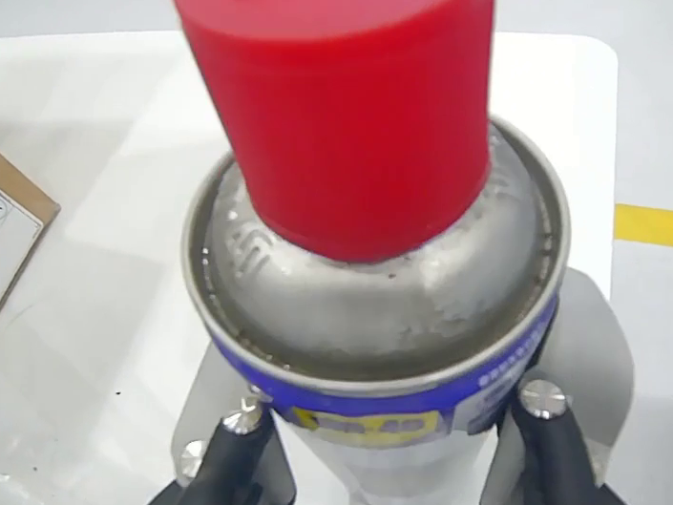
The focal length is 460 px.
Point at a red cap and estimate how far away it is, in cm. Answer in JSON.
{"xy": [336, 26], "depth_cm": 4.1}
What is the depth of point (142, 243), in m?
0.295
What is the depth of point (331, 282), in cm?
6.6
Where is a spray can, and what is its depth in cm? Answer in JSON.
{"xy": [374, 254], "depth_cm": 6.4}
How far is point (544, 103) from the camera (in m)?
0.299
